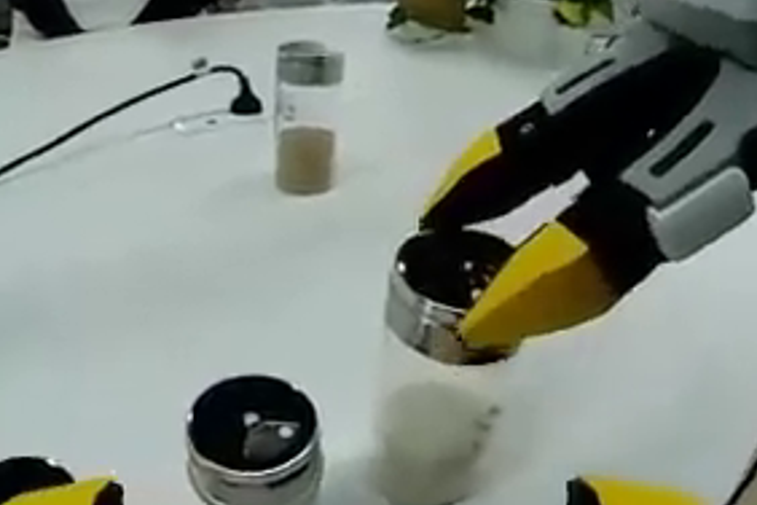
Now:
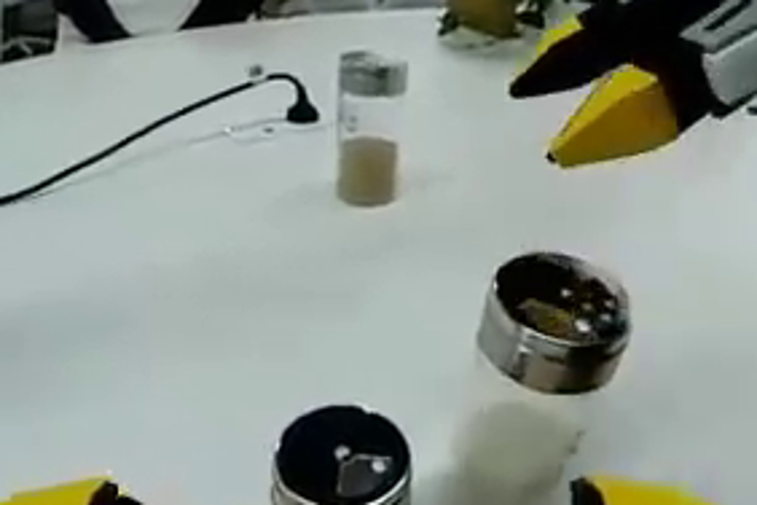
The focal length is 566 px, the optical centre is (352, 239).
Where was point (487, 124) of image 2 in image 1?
[426, 116]
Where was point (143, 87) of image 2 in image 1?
[94, 81]
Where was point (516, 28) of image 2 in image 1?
[465, 22]
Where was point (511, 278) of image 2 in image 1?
[415, 253]
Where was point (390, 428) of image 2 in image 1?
[300, 397]
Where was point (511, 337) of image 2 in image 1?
[414, 309]
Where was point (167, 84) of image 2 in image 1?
[116, 78]
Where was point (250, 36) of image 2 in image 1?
[200, 30]
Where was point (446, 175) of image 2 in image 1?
[385, 165]
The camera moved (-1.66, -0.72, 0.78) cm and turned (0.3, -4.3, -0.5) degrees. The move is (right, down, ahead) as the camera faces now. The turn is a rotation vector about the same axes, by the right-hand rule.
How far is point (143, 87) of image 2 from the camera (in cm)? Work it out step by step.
Same point in image 1: (94, 81)
Lens distortion: too large to triangulate
Estimated depth: about 73.8 cm
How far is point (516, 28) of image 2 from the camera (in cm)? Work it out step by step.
Same point in image 1: (465, 22)
Lens distortion: too large to triangulate
Estimated depth: about 111.6 cm
